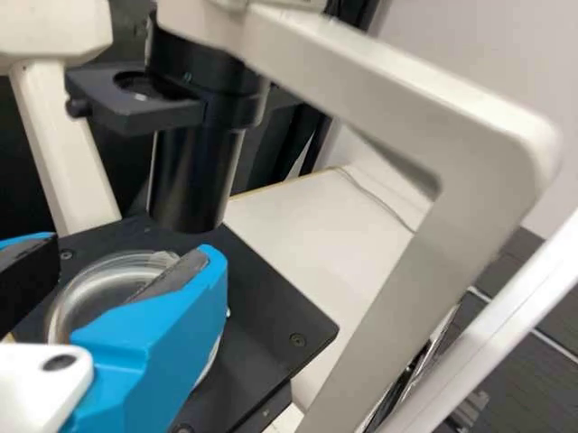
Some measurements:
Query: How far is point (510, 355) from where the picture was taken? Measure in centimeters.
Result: about 39.5 cm
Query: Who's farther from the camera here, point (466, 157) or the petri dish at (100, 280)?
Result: the petri dish at (100, 280)
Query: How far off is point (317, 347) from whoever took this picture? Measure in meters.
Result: about 0.296 m
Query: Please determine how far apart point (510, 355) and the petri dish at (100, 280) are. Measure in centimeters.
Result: about 37.2 cm
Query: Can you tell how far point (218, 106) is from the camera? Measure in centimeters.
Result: about 18.1 cm
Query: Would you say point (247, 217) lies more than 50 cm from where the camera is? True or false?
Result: true
